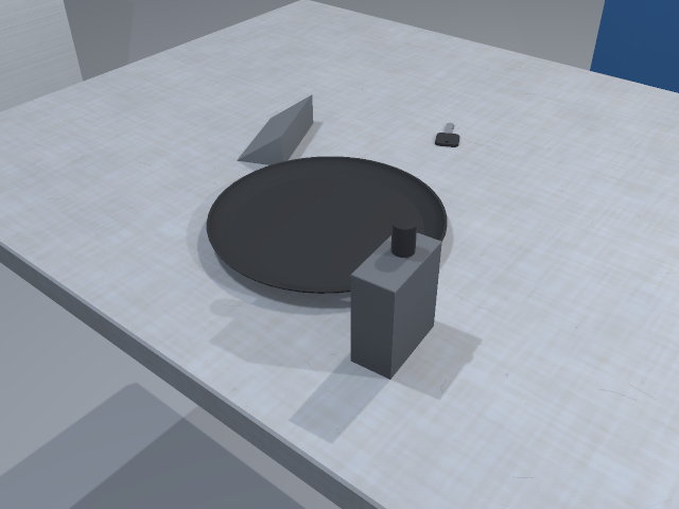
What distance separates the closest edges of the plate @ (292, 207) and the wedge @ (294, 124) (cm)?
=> 1.4
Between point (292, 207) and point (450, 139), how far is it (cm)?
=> 20.4
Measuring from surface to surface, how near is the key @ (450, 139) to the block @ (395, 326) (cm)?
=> 26.3
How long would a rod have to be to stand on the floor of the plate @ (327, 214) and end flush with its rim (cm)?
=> 1.1
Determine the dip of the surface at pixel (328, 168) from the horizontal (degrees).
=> 28
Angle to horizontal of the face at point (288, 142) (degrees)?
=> 90
